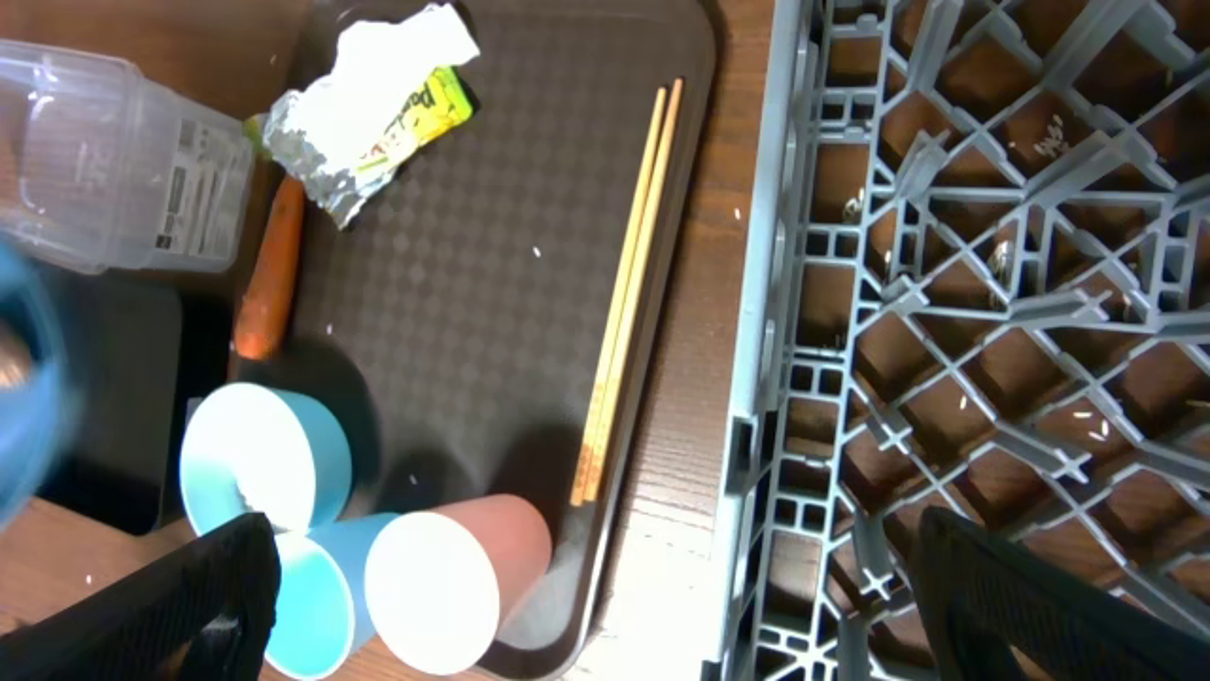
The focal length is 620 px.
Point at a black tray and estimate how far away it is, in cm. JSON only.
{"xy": [456, 292], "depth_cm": 38.9}
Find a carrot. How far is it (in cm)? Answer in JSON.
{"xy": [271, 286], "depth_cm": 41.9}
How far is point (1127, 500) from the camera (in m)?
0.265
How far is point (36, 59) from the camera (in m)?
0.403
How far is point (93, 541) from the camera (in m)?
0.521
